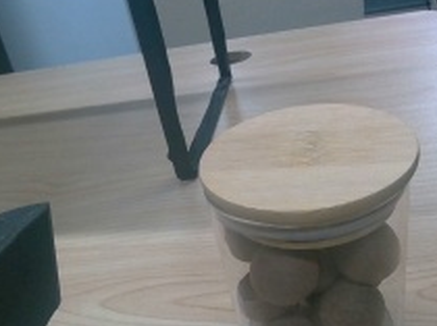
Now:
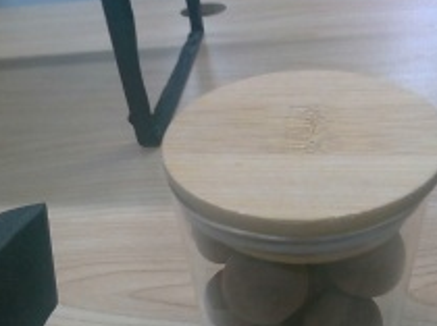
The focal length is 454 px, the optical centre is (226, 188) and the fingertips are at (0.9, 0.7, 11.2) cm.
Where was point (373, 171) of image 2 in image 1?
[358, 175]
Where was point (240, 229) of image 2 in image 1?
[257, 221]
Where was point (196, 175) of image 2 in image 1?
[224, 185]
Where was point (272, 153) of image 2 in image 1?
[281, 167]
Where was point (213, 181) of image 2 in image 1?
[237, 189]
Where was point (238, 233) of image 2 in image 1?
[255, 225]
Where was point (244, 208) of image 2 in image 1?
[260, 205]
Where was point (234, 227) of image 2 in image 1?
[252, 220]
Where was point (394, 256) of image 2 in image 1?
[386, 245]
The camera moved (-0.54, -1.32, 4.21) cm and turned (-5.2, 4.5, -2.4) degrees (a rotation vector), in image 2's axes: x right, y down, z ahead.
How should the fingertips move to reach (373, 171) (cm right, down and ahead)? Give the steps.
Same point in image 1: (358, 175)
Lens distortion: small
Without the rotation = (358, 175) rotated by (5.2, -4.5, 2.4) degrees = (322, 139)
Disparity in x = 322 − 373 = -51 px
Pixels from centre = 322 − 226 = 96 px
Depth = (focal length × move right − pixels from centre × move ahead) / disparity = (454 × (-0.54) − 96 × 4.21) / (-51) = (-245.16 − 404.16) / (-51) = -649.32 / (-51) = 12.7 cm
Right of the camera = (x − centre x) × depth / focal length = (373 − 226) × 12.7 / 454 = 4.1 cm
Down from the camera = (y − centre y) × depth / focal length = (171 − 188) × 12.7 / 454 = -0.5 cm
From the fingertips = (right, down, depth) − fingertips = (4.1, -0.5, 12.7) − (0.9, 0.7, 11.2) = (3.2, -1.2, 1.5) cm
Would closing now pinch that exact spot? no
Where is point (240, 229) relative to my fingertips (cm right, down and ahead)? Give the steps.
Same point in image 1: (257, 221)
Lens distortion: small
Without the rotation = (257, 221) rotated by (5.2, -4.5, 2.4) degrees = (221, 180)
Disparity in y = 180 − 229 = -49 px
Pixels from centre = 180 − 188 = -8 px
Depth = (focal length × move down − pixels from centre × move ahead) / disparity = (454 × (-1.32) − (-8) × 4.21) / (-49) = (-599.28 − (-33.68)) / (-49) = -565.6 / (-49) = 11.5 cm
Right of the camera = (x − centre x) × depth / focal length = (240 − 226) × 11.5 / 454 = 0.4 cm
Down from the camera = (y − centre y) × depth / focal length = (229 − 188) × 11.5 / 454 = 1.0 cm
From the fingertips = (right, down, depth) − fingertips = (0.4, 1.0, 11.5) − (0.9, 0.7, 11.2) = (-0.5, 0.3, 0.3) cm
Would closing now pinch that exact spot? yes
